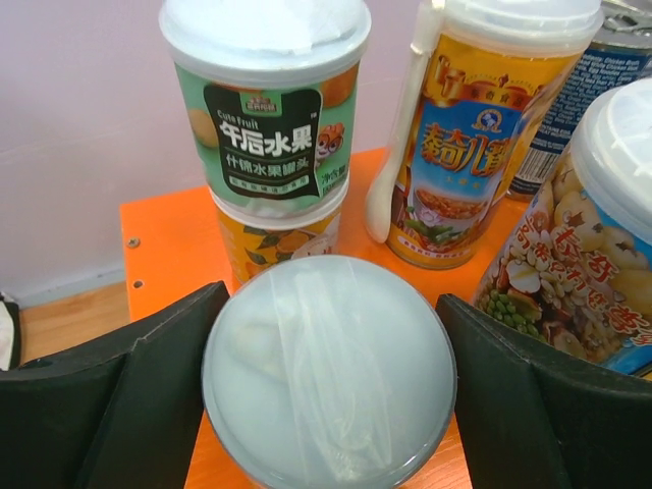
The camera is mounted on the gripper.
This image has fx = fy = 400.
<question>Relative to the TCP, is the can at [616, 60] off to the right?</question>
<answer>yes</answer>
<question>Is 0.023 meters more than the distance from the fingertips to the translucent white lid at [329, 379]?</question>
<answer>no</answer>
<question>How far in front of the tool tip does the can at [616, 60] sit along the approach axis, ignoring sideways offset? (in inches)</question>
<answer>In the pointing direction, the distance still to close between the jaws and the can at [616, 60] is 4.9 inches.</answer>
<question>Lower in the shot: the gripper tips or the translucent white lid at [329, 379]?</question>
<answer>The translucent white lid at [329, 379] is lower in the shot.</answer>
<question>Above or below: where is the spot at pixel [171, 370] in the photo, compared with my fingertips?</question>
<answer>The spot at pixel [171, 370] appears below the fingertips in the photo.</answer>
